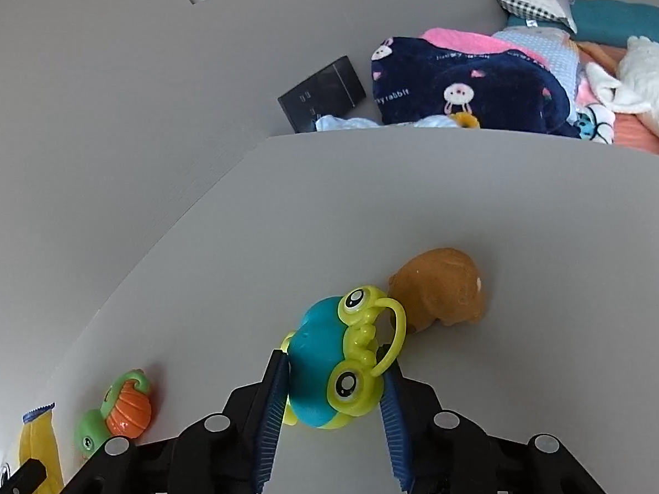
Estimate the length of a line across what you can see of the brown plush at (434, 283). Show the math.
Actual span ≈ 3.4 cm
Opposite edges: (429, 249), (441, 324)
Apparent span = √((441 − 429)² + (324 − 249)²) = 76 px
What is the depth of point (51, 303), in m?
0.272
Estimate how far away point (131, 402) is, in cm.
17.3
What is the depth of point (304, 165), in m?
0.328
